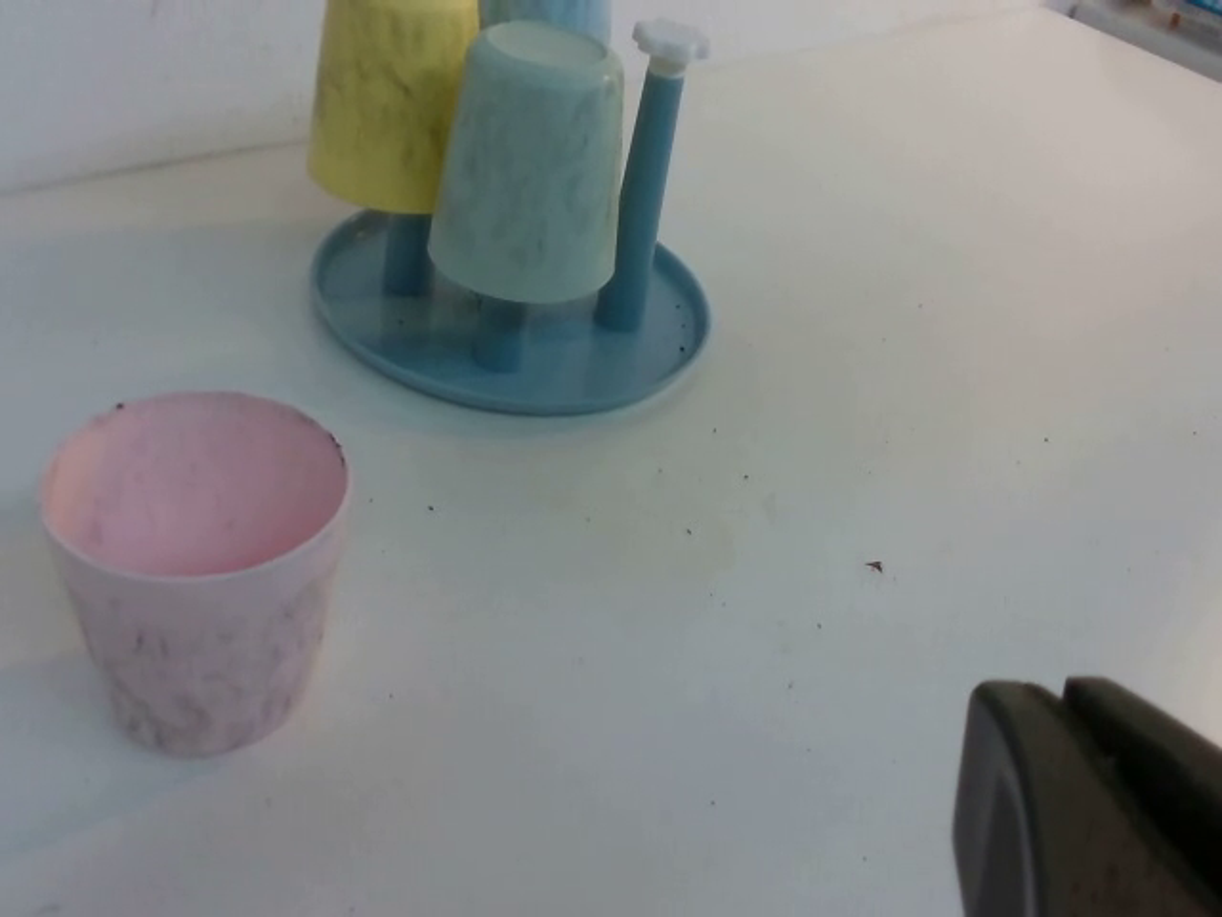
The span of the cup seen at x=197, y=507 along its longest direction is 0.10 meters.
